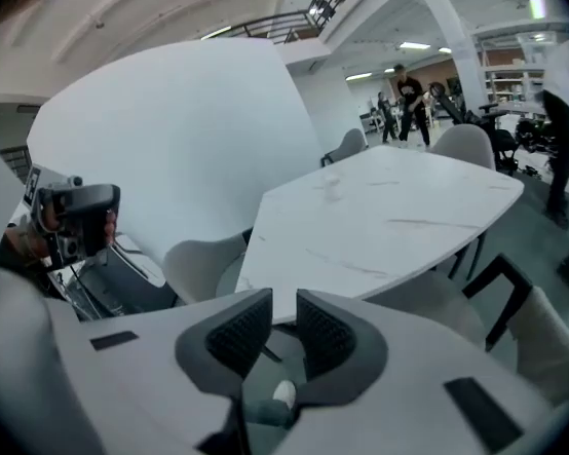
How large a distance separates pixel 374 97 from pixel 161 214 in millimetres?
6048

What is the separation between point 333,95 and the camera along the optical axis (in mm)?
3211

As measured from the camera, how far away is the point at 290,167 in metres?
1.450

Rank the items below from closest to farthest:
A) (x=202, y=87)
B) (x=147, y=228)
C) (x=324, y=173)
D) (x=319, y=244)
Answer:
(x=319, y=244) → (x=324, y=173) → (x=202, y=87) → (x=147, y=228)

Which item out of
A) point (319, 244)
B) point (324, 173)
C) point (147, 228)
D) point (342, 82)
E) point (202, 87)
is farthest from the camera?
point (342, 82)

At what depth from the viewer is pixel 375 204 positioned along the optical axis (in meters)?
0.331

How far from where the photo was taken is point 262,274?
305mm

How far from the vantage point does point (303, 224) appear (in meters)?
0.399

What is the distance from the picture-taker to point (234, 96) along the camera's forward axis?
1062 millimetres

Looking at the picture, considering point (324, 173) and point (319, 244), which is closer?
point (319, 244)

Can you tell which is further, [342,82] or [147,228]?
[342,82]

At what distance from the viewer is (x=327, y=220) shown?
14.46 inches

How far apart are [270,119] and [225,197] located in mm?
848

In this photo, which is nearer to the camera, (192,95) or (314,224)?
(314,224)

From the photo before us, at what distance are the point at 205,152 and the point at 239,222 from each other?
738 mm

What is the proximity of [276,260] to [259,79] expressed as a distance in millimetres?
1613

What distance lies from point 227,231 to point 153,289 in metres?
1.055

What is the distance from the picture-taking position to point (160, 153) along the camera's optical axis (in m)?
1.076

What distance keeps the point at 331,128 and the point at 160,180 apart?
4048 millimetres

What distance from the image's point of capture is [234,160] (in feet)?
4.223

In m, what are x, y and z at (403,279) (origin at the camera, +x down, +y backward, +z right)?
(0.075, -0.181, 0.164)

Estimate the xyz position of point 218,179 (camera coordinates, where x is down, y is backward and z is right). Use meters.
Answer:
(-0.438, -1.312, -0.609)

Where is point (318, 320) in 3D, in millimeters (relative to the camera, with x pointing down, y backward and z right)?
(56, -84, 20)
